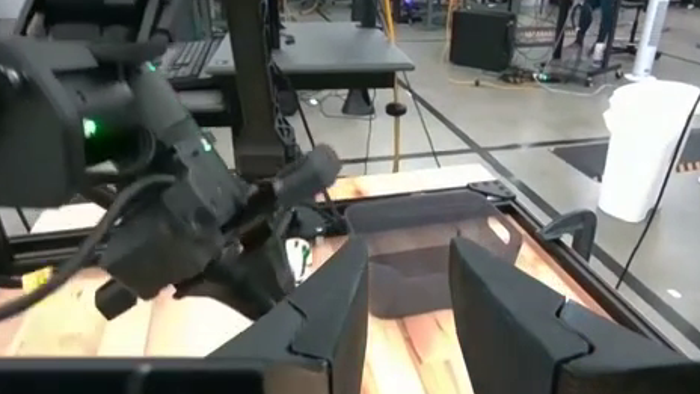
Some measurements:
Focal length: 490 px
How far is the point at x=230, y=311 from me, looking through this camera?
approx. 58cm

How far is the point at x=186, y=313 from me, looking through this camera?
approx. 58cm

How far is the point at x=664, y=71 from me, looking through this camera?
approx. 430cm

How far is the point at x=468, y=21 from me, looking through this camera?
approx. 462cm

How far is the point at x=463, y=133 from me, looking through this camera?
approx. 327cm

